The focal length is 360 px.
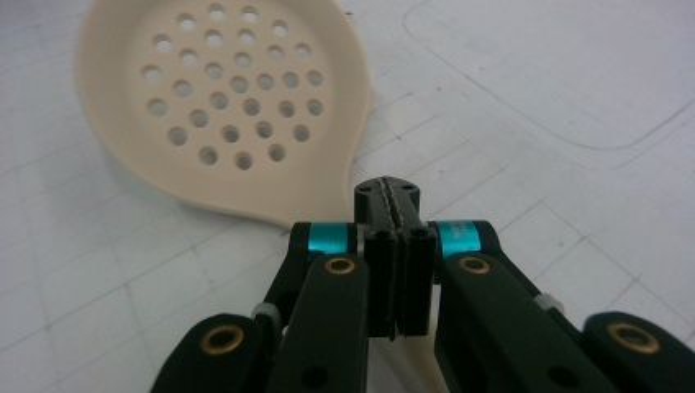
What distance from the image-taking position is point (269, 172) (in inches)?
4.55

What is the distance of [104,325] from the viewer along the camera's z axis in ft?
0.37

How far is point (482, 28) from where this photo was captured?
205mm

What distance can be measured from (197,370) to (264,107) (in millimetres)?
86

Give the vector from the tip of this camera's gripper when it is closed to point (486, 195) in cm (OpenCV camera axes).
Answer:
(4.4, -0.7, 2.4)

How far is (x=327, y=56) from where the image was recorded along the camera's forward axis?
0.408 ft

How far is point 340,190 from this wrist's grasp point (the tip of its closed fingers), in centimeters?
1.4

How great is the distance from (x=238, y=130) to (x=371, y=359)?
0.08 m

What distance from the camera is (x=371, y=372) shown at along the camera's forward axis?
0.338 ft

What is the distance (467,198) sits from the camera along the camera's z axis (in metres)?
0.14

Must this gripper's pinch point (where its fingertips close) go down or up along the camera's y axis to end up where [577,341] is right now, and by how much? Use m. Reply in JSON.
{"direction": "down", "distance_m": 0.017}

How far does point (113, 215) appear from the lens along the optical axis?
0.13m

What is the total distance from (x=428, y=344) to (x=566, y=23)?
20.9 cm

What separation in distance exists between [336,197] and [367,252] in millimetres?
39

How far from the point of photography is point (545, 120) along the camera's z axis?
0.525 ft

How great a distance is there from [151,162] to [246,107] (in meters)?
0.03

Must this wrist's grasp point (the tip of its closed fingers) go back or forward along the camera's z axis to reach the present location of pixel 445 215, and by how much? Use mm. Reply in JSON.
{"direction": "forward", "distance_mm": 19}

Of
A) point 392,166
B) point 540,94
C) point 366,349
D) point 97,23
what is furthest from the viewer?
point 540,94

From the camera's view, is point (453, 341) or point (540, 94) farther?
point (540, 94)

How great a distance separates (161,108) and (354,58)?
0.07 m

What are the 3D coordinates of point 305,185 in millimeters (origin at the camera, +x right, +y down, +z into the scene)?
(-13, -3, 115)

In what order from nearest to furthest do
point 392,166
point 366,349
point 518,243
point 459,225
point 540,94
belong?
point 366,349 < point 459,225 < point 518,243 < point 392,166 < point 540,94

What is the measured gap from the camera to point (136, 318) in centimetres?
11.3

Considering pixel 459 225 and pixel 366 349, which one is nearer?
pixel 366 349

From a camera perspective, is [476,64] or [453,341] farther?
[476,64]

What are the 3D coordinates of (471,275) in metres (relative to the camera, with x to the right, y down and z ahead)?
(0.023, 0.015, 0.066)

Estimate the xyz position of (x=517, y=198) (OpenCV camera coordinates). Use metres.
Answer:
(0.065, 0.001, 0.135)
